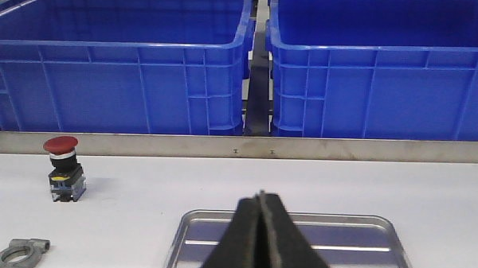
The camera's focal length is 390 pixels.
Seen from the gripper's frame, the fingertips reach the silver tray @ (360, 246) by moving 10.8cm right, 20.1cm down and 24.3cm forward.
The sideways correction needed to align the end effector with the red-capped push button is 23.5cm left.
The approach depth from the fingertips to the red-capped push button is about 33.3cm.
